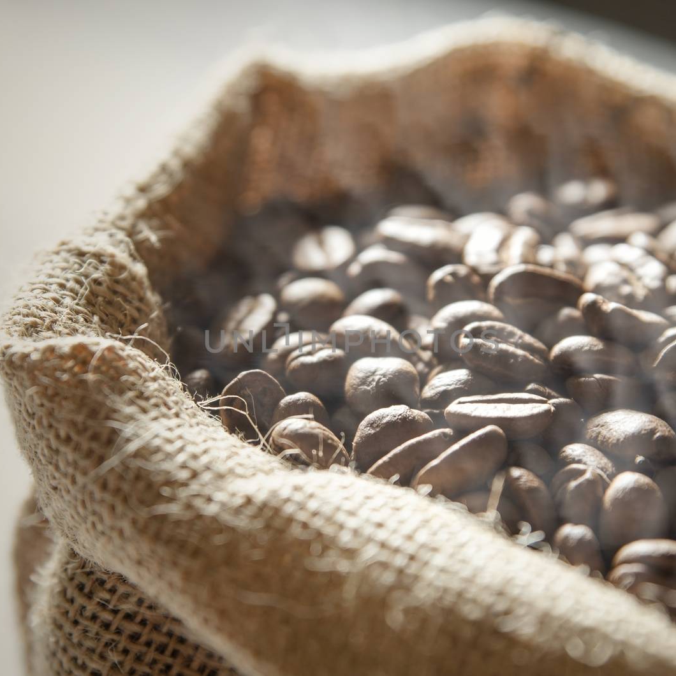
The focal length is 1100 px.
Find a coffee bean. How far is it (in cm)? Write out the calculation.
Pixel: (500, 414)
Opposite edges: (446, 412), (551, 414)
Size in the image = sqrt((551 - 446)^2 + (414 - 412)^2) = 105 px
Real size ≈ 1.1 cm
Distance from the camera = focal length * real size / size in the image = 1100 * 1.1 / 105 = 11.5 cm
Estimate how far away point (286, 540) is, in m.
0.10
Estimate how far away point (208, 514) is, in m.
0.10
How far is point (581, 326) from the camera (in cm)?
12.7
